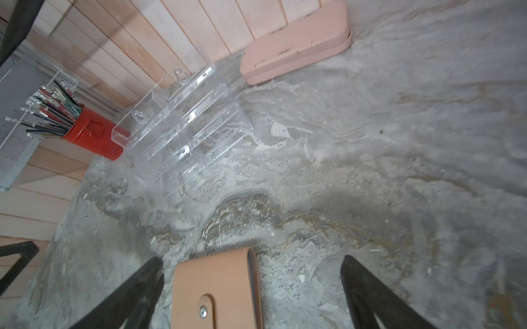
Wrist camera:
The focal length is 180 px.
Q: whats the distance to the pale pink case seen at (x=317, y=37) from the gripper fingers
No need to be exact.
A: ~0.28 metres
